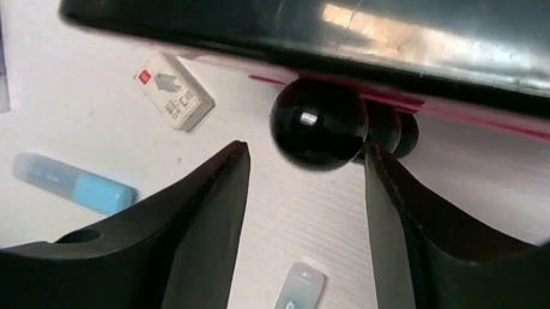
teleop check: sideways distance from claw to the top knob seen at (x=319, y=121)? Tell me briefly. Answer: Looks like 0.004 meters to the right.
